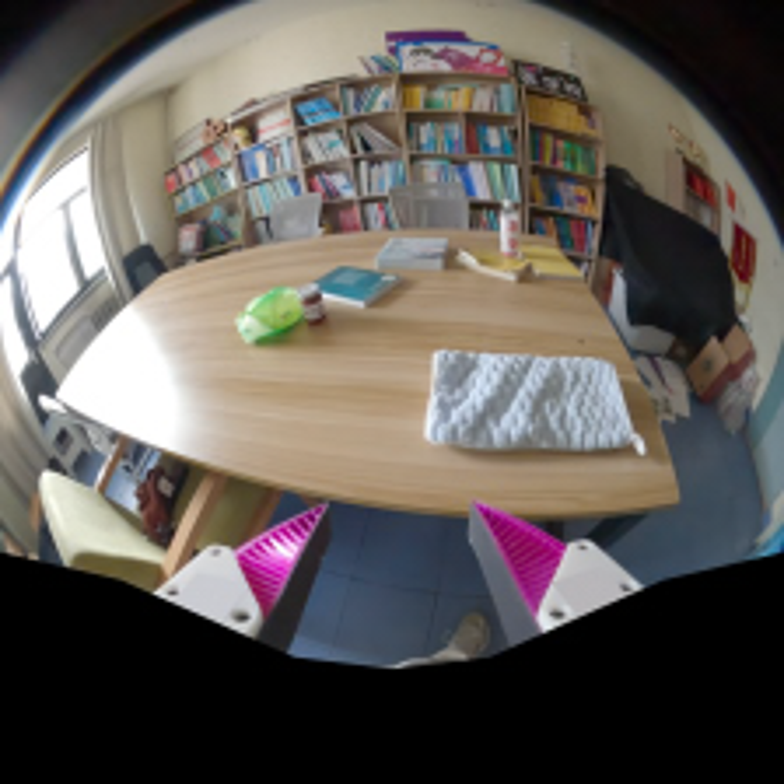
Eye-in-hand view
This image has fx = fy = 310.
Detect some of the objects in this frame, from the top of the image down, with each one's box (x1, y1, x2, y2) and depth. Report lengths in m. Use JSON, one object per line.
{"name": "wooden bookshelf", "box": [164, 136, 242, 228], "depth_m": 2.104}
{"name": "gray chair", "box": [388, 182, 469, 231], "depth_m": 1.506}
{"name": "gray chair", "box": [270, 192, 322, 242], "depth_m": 2.067}
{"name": "white bottle", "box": [500, 200, 522, 259], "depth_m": 0.800}
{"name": "gray book", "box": [374, 238, 448, 270], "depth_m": 0.913}
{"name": "teal book", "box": [315, 266, 399, 308], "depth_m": 0.829}
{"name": "cardboard box", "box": [609, 270, 676, 354], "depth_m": 1.503}
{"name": "small brown jar", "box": [298, 284, 326, 326], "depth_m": 0.677}
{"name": "green plastic bag", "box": [234, 287, 304, 343], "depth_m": 0.698}
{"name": "white knitted cloth", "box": [424, 350, 644, 455], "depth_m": 0.450}
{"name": "brown bag", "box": [136, 466, 175, 546], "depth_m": 0.606}

